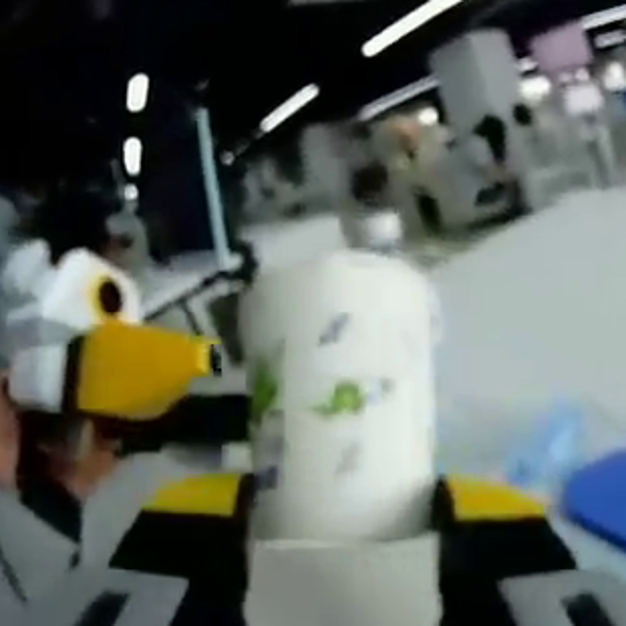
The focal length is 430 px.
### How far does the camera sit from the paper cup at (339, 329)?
Depth: 11.3cm.

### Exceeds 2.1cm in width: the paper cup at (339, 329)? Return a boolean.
true

